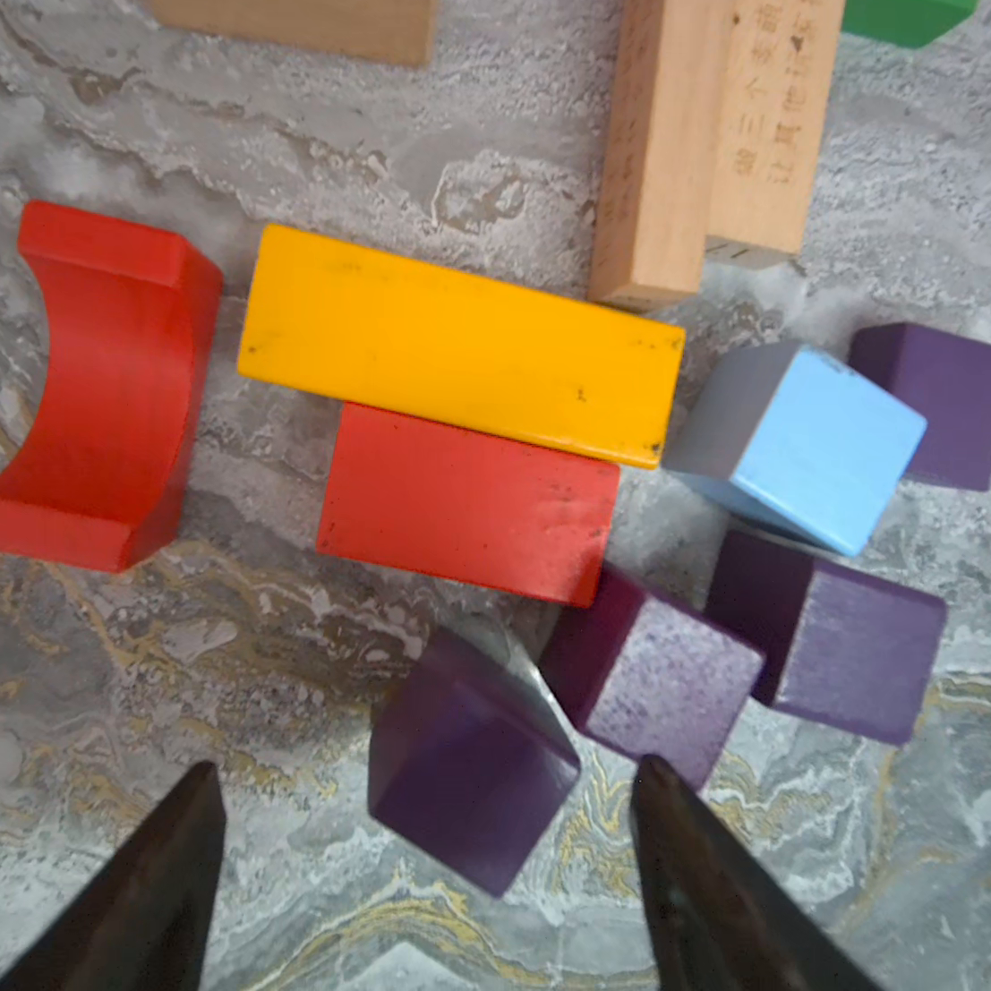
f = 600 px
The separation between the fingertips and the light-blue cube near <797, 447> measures 0.088 m.
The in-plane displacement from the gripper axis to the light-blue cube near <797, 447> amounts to 0.070 m right and 0.035 m up.
